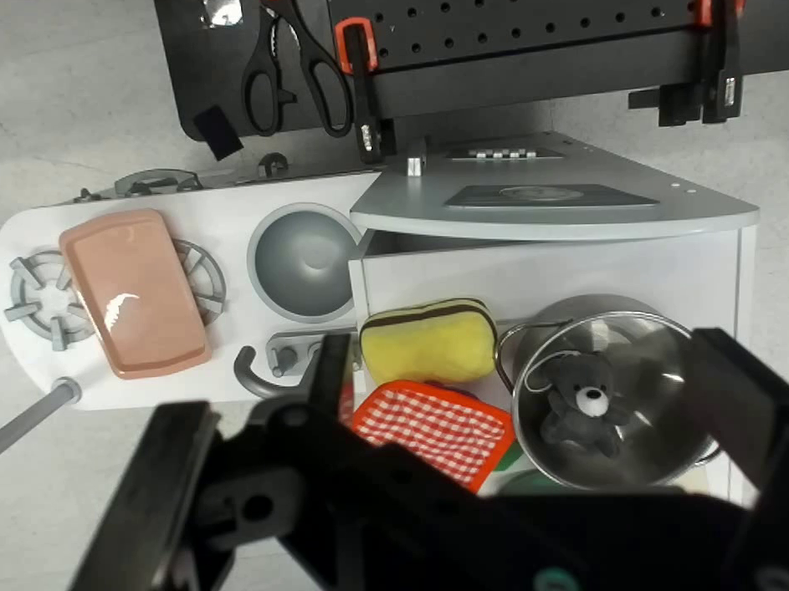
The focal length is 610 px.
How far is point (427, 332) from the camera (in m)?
0.373
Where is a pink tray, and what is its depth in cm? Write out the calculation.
Location: (149, 298)
Edge pixels: (105, 216), (166, 375)
Span in pixels = sqrt((166 - 105)^2 + (375 - 216)^2) = 170 px
Physical span ≈ 22.9 cm
Depth = focal length * physical span / span in pixels = 610 * 22.9 / 170 = 82.2 cm
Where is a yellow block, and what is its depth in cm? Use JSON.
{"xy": [429, 344], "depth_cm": 37.2}
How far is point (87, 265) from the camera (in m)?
0.822
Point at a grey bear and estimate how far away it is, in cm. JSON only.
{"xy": [584, 400], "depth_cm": 38.0}
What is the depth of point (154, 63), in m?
1.228
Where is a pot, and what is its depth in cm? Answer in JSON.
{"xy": [655, 406], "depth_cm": 39.5}
